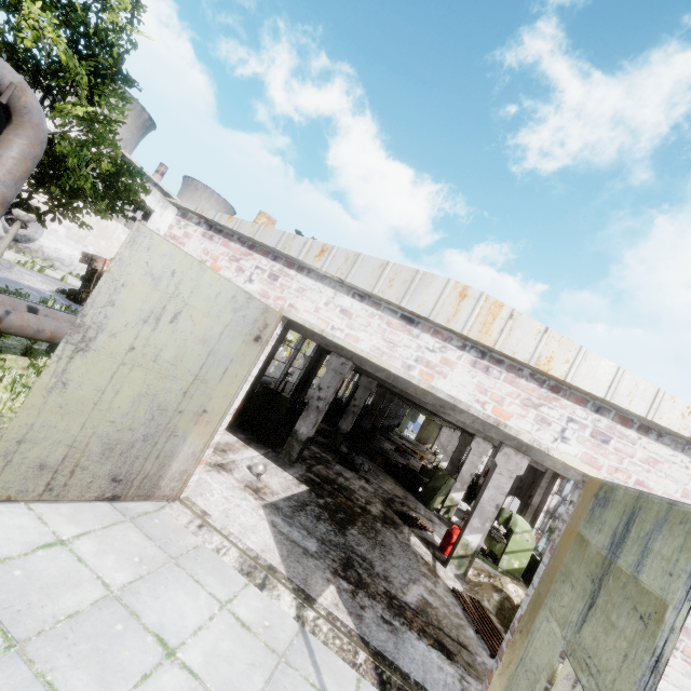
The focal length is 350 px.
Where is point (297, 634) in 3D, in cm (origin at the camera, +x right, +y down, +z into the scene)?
(-68, 410, 491)

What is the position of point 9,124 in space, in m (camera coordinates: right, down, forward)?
(-6.05, -3.97, 6.21)

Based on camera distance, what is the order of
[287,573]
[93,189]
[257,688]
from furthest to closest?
[93,189], [287,573], [257,688]

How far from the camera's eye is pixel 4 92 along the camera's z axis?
5.79 metres

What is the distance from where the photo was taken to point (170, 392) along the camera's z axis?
17.7ft

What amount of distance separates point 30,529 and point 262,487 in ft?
16.1

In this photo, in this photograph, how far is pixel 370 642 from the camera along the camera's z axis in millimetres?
5371

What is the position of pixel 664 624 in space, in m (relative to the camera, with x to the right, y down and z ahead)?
(2.27, 1.98, 2.45)

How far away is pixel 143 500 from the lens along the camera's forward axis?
5.71m

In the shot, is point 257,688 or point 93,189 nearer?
point 257,688

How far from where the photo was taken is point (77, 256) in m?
26.2

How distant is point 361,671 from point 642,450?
502 cm

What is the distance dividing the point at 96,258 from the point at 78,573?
18644mm

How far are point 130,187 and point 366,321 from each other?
28.2ft

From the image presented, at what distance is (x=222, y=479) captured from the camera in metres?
7.91

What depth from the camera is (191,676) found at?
11.9 ft

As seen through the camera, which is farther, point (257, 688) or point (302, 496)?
point (302, 496)

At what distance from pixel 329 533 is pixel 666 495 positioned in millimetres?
6337

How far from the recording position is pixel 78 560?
4.21 meters

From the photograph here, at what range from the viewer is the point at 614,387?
191 inches

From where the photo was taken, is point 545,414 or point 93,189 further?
point 93,189

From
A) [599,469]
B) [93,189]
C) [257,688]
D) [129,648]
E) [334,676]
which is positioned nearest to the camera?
[129,648]

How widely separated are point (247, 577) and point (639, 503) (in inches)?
210
